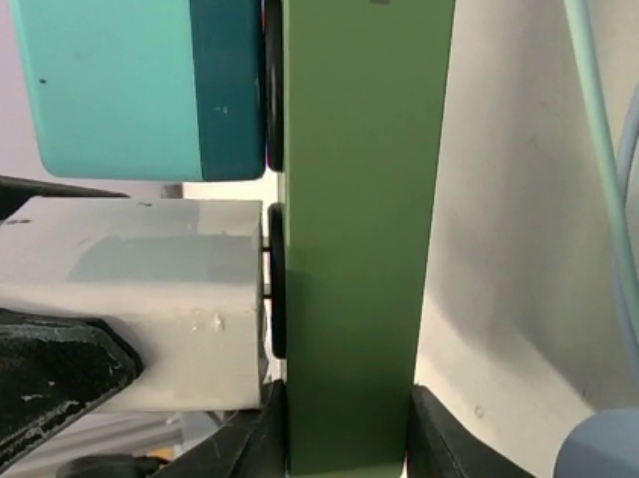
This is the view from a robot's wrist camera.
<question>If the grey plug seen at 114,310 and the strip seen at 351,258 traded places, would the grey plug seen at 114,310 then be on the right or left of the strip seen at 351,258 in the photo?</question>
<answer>right</answer>
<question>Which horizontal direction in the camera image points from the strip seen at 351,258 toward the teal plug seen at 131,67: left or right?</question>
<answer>left</answer>
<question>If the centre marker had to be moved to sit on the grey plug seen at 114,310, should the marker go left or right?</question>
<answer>left</answer>
